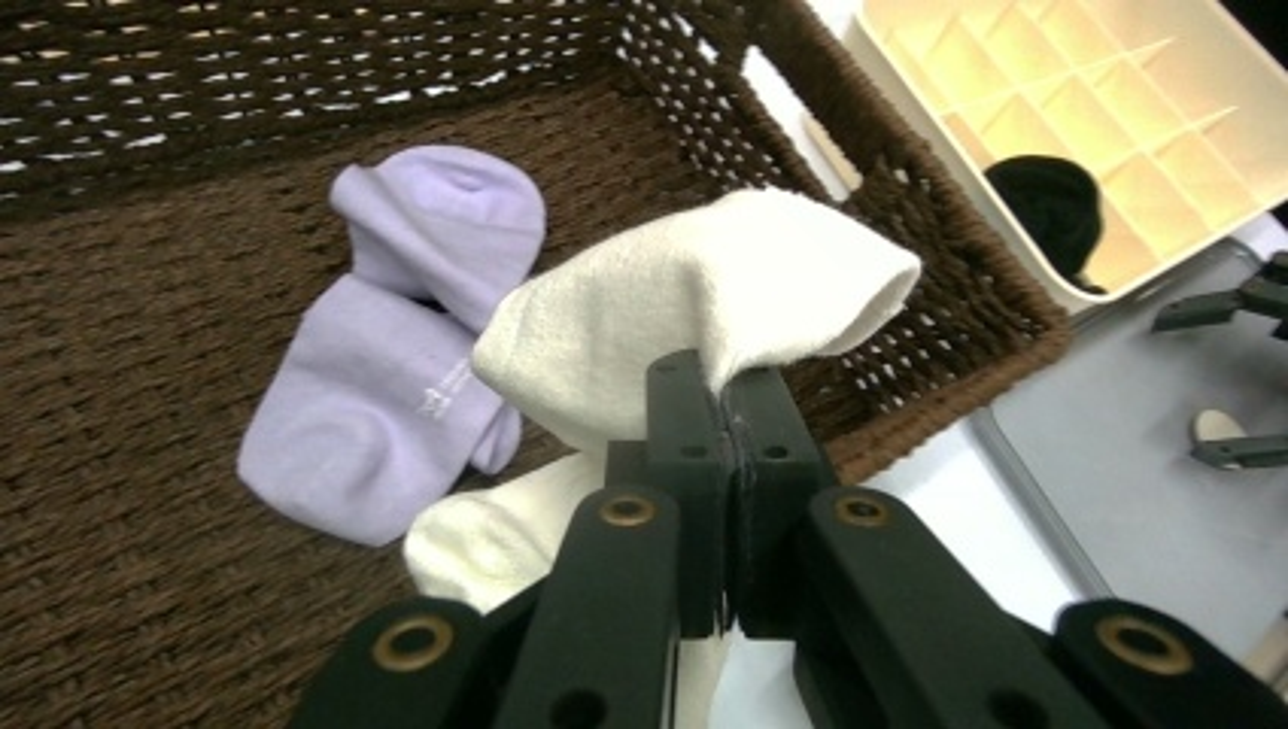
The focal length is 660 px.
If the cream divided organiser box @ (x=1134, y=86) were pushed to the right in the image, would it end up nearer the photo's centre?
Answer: no
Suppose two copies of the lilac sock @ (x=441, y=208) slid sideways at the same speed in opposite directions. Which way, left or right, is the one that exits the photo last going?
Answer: right
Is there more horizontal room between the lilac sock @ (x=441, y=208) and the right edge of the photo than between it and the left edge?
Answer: yes
